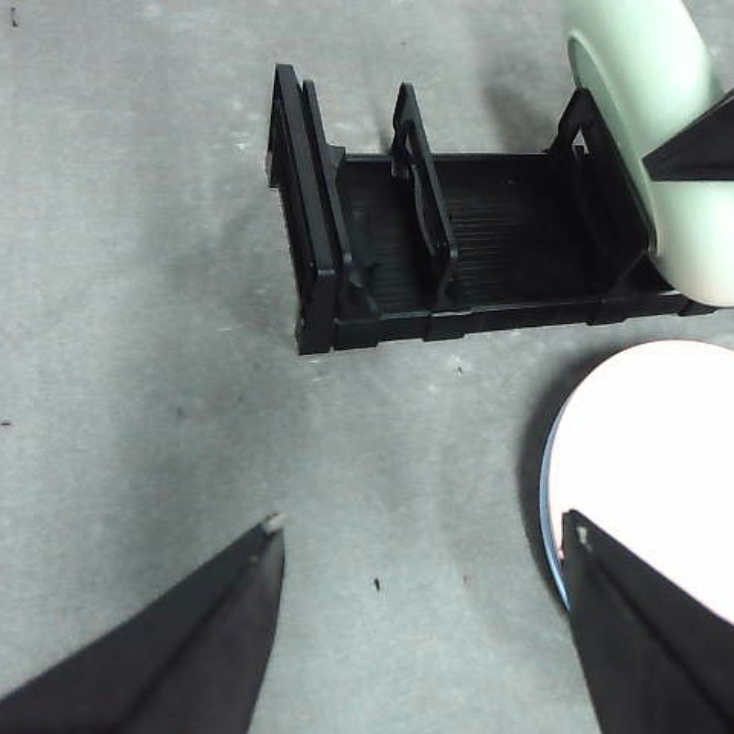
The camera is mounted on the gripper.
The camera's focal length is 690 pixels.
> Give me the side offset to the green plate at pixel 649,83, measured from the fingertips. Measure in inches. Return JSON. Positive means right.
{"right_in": 3.5}
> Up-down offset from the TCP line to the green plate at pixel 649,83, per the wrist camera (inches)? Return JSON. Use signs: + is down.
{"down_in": -3.1}
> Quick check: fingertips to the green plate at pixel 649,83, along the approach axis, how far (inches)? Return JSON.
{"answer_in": 7.7}
